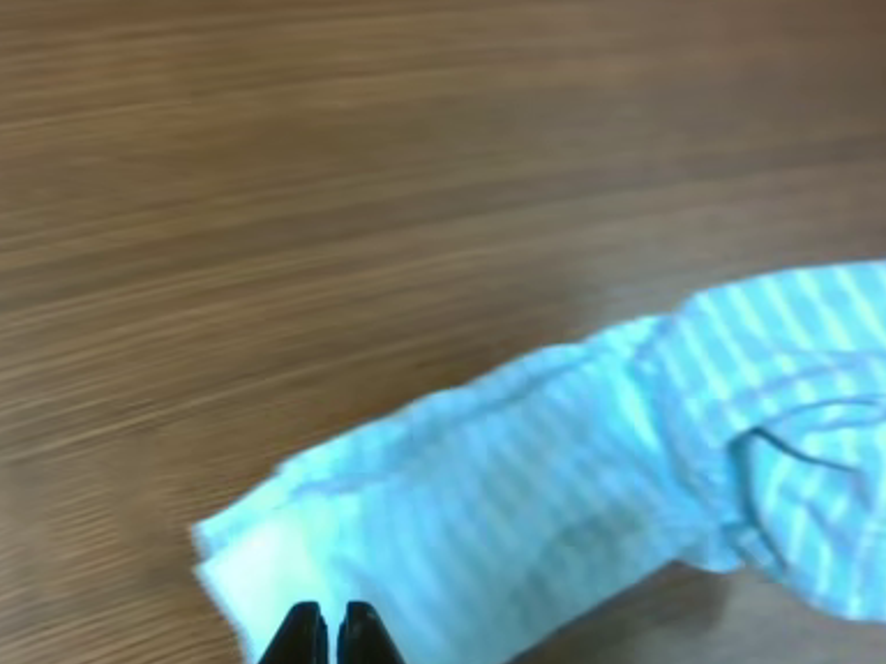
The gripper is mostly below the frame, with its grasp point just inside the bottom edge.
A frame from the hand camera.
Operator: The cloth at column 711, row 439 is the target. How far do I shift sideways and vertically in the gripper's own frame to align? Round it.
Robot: The gripper should go 11 cm right and 5 cm down.
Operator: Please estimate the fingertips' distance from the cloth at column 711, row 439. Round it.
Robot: Around 18 cm to the cloth.
